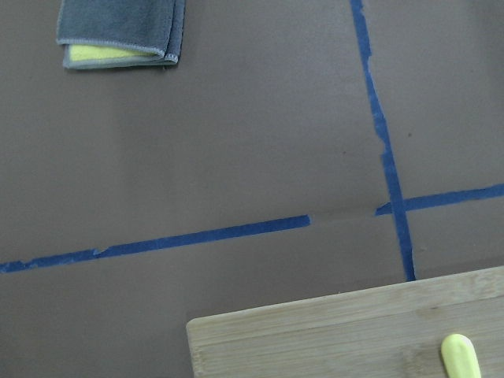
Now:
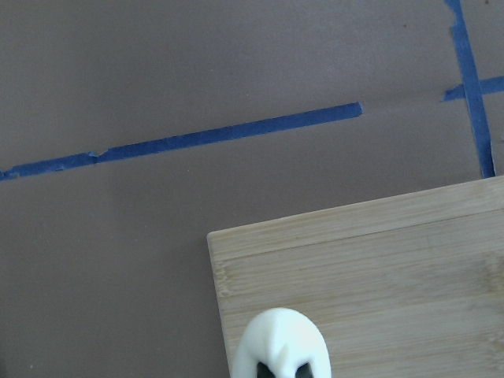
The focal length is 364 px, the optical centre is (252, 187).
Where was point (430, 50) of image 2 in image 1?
[364, 174]
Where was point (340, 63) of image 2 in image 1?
[293, 182]
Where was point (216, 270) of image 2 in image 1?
[193, 354]
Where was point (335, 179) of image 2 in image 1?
[289, 278]
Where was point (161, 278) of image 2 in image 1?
[150, 355]
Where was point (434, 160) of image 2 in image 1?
[367, 264]
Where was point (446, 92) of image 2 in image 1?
[377, 208]
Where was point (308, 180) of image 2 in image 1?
[268, 278]
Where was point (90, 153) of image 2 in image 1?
[94, 250]
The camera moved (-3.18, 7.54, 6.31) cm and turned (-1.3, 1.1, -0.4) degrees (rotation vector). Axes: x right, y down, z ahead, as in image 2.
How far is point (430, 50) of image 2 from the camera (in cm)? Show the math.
Match in image 1: (364, 174)
Lens distortion: small
Corrected for the turn = (364, 174) rotated by (1.3, -1.1, 0.4) degrees = (357, 167)
Parallax in y = 167 − 50 = 117 px
Pixels from centre = 167 − 187 = -20 px
Depth = (focal length × move down − pixels from centre × move ahead) / parallax = (364 × 7.54 − (-20) × 6.31) / 117 = (2744.56 − (-126.2)) / 117 = 2870.76 / 117 = 24.5 cm
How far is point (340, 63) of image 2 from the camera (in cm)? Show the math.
Match in image 1: (293, 182)
Lens distortion: small
Corrected for the turn = (293, 182) rotated by (1.3, -1.1, 0.4) degrees = (286, 174)
Parallax in y = 174 − 63 = 111 px
Pixels from centre = 174 − 187 = -13 px
Depth = (focal length × move down − pixels from centre × move ahead) / parallax = (364 × 7.54 − (-13) × 6.31) / 111 = (2744.56 − (-82.03)) / 111 = 2826.59 / 111 = 25.5 cm
